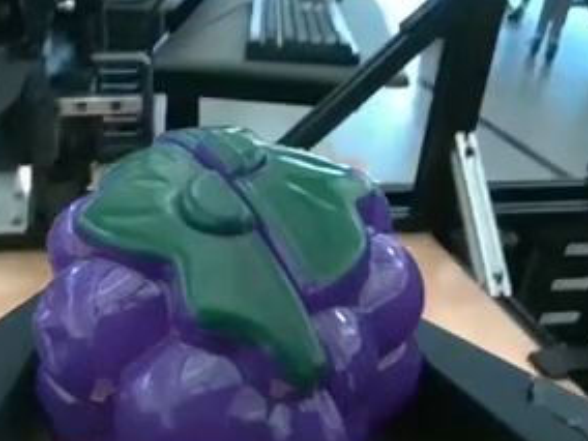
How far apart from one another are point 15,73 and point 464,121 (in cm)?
43.3

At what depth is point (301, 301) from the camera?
0.076 m

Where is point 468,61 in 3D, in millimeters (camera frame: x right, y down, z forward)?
(149, -140, 625)

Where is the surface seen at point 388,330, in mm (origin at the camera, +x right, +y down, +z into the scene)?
(11, 13, 83)

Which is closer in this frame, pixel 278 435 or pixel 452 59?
pixel 278 435

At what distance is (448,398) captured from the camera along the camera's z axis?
0.082 meters

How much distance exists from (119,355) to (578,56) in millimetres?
5259

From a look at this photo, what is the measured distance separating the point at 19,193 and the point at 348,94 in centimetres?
31.6

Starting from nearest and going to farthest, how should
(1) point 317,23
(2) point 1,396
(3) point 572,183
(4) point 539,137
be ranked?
(2) point 1,396 < (3) point 572,183 < (1) point 317,23 < (4) point 539,137

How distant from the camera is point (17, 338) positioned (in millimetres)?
84

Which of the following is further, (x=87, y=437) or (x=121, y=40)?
(x=121, y=40)

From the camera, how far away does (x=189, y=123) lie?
1.011 m

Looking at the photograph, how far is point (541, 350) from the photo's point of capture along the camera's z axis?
54.5 centimetres

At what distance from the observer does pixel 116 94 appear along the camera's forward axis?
14.84 inches

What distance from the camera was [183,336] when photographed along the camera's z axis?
7.4cm

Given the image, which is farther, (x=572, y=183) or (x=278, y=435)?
(x=572, y=183)

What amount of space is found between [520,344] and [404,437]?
19.57 inches

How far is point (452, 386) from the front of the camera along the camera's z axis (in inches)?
3.20

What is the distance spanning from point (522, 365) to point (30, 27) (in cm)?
42.0

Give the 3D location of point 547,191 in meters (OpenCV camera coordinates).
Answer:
(0.266, -0.032, 0.788)

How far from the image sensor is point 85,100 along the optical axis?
1.222 feet

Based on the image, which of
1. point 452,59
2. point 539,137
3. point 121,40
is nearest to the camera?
point 452,59
